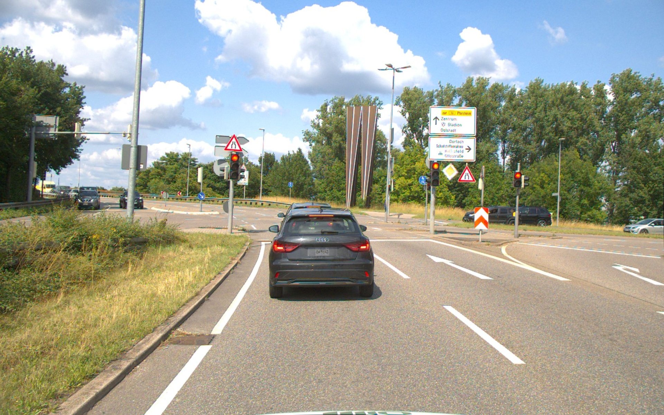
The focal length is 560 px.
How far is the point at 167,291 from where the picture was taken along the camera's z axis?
8.43 metres

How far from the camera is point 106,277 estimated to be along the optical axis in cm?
874

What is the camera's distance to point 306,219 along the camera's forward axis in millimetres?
8908

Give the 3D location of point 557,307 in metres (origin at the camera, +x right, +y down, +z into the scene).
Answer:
(3.33, 1.49, 8.44)

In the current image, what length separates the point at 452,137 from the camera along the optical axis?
87.4 ft

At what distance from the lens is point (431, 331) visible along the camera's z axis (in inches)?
265

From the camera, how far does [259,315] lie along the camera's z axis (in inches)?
303

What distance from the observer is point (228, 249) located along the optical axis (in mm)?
15649

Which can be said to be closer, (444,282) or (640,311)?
(640,311)

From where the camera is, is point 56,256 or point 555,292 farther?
point 555,292

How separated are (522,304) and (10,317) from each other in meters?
6.92

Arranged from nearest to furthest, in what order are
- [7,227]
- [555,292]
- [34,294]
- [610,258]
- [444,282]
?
[34,294] < [7,227] < [555,292] < [444,282] < [610,258]

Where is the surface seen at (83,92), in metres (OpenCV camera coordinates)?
(-25.71, -10.76, 56.52)

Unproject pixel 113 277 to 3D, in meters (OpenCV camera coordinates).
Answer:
(-3.53, 1.10, 8.81)

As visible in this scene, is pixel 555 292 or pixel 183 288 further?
pixel 555 292

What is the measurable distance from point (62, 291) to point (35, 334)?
1.83 m

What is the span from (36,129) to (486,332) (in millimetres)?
41298

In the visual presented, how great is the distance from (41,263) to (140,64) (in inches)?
287

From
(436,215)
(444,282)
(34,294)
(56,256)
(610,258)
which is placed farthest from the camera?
(436,215)

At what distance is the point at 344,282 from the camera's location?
869 centimetres

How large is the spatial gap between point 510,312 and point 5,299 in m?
6.52

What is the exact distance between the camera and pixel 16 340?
516cm

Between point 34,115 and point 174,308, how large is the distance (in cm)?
4463
